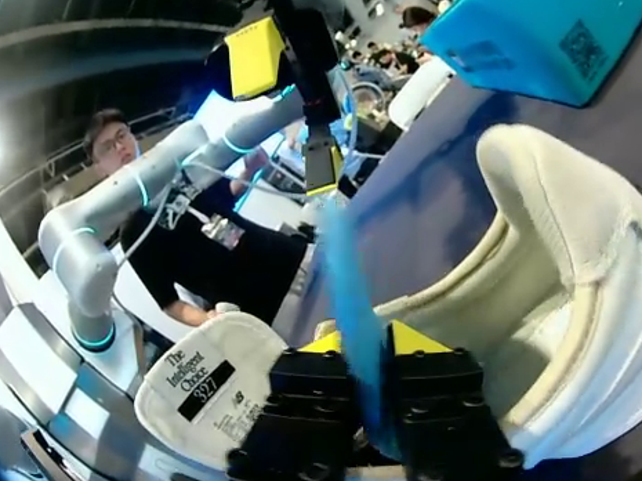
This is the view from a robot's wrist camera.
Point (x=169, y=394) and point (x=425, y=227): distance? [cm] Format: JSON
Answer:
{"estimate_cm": 32.5}
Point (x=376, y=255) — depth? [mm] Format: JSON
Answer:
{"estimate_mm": 448}
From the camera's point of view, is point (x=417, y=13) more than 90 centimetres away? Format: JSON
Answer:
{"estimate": true}
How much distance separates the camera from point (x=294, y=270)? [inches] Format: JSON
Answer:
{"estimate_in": 38.6}
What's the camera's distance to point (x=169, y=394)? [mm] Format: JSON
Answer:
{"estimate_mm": 99}
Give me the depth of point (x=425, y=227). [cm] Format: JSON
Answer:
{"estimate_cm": 34.5}
